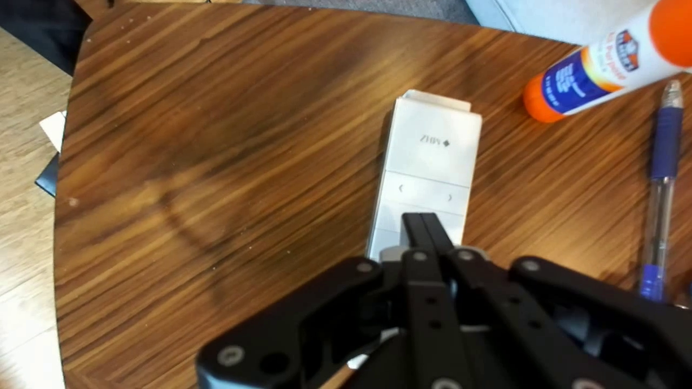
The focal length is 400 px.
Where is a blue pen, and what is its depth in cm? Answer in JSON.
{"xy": [663, 156], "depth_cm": 21.4}
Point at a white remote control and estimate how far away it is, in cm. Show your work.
Position in the image: (433, 151)
Edges: (380, 172), (470, 188)
Size in pixels = sqrt((470 - 380)**2 + (188 - 172)**2) = 91 px
Physical size ~ 4.5 cm
Depth = focal length * physical size / size in pixels = 400 * 4.5 / 91 = 19.8 cm
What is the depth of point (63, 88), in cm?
109.7
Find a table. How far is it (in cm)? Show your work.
Position in the image: (216, 162)
Edges: (57, 195), (645, 200)
Size in pixels = sqrt((645 - 57)**2 + (200 - 195)**2) = 588 px
Physical size ~ 30.1 cm
Depth = focal length * physical size / size in pixels = 400 * 30.1 / 588 = 20.5 cm
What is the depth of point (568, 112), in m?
0.197
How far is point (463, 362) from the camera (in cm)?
7.5
